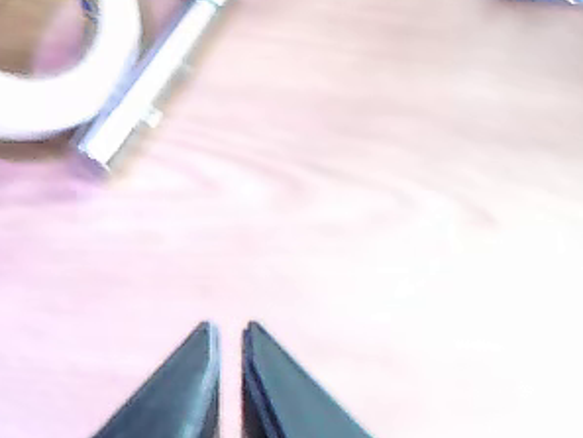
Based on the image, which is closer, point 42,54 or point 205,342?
point 205,342

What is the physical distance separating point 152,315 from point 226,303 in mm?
26

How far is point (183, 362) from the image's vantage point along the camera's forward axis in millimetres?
116

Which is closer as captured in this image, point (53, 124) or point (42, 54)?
point (53, 124)

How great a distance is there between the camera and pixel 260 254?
31.8 centimetres

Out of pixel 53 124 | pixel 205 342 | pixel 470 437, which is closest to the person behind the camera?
pixel 205 342

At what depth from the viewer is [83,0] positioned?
0.364 meters

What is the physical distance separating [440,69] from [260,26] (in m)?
0.081

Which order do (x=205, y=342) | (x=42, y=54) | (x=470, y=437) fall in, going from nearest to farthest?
(x=205, y=342)
(x=470, y=437)
(x=42, y=54)

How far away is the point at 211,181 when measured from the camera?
0.338m

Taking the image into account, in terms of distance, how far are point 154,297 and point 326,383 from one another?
6.5 cm

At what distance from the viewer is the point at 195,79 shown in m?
0.373

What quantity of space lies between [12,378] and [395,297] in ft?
0.424

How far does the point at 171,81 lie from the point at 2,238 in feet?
0.324

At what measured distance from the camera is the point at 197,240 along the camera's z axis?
1.053 ft

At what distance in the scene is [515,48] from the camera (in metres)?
0.392

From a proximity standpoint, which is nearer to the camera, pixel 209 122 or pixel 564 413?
pixel 564 413

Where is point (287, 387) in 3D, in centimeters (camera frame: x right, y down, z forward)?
(-0.1, 2.0, 10.9)

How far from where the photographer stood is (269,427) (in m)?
0.100

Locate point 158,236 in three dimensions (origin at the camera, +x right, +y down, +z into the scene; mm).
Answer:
(-48, 7, 322)

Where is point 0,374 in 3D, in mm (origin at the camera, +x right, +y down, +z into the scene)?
(-94, 50, 285)

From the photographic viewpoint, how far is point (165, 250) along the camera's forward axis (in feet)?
1.043

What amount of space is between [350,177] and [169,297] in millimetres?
85
